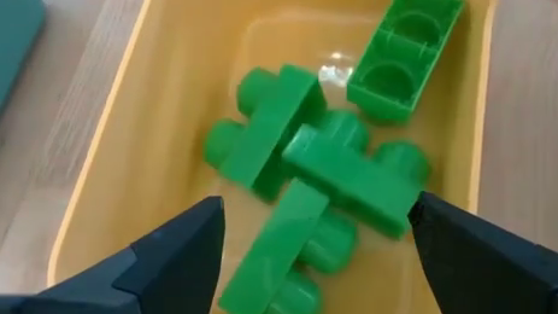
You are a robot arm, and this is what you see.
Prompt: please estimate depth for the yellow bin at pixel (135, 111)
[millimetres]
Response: Estimated at 157 millimetres.

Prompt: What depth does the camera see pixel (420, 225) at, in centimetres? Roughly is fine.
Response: Maybe 10 centimetres.

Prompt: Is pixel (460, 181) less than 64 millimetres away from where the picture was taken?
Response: nope

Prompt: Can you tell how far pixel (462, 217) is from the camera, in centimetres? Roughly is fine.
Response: Approximately 9 centimetres.

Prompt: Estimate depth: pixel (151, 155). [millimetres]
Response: Its depth is about 171 millimetres.

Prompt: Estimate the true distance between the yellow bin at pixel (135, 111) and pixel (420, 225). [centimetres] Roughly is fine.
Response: ~12 centimetres

